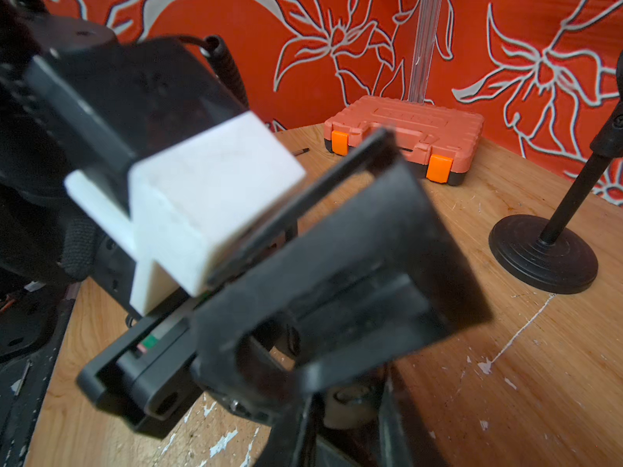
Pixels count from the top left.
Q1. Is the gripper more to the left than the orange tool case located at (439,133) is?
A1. yes

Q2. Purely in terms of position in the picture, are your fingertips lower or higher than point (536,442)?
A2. higher

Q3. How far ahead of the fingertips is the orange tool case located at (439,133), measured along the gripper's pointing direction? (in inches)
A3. 16.2 inches

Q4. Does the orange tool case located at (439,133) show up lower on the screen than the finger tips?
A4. no

